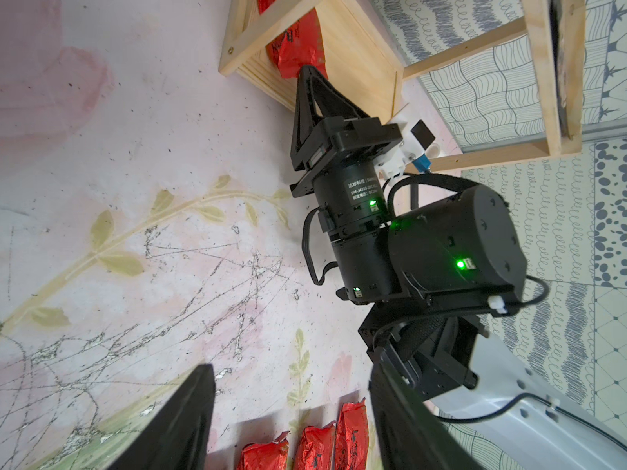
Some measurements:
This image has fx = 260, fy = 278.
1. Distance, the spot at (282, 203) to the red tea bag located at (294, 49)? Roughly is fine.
14cm
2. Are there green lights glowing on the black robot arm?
Yes, there are.
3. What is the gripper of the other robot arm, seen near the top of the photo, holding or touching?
It is gripping a shiny red packet at the wooden structure.
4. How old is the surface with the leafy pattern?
Can't tell from the photo.
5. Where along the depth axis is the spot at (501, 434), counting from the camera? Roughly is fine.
21cm
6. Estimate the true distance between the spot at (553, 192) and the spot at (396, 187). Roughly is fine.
72cm
